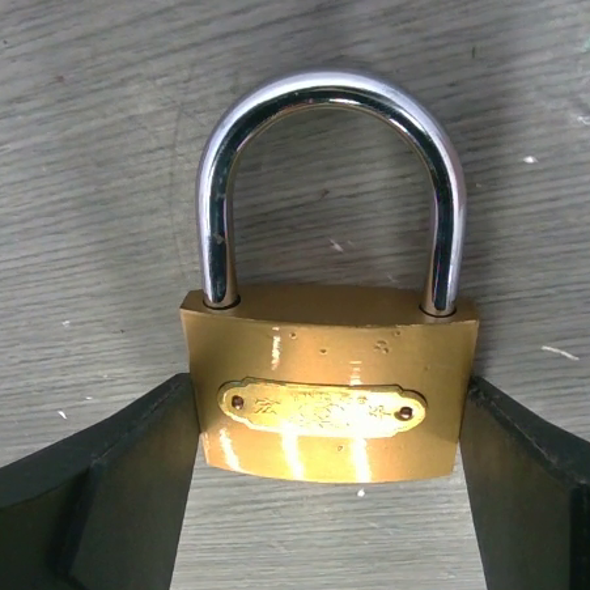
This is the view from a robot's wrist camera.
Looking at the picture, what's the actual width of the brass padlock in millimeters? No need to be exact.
54 mm
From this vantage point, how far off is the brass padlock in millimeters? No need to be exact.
124 mm
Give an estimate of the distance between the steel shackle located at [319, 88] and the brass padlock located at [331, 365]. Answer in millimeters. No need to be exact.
57 mm
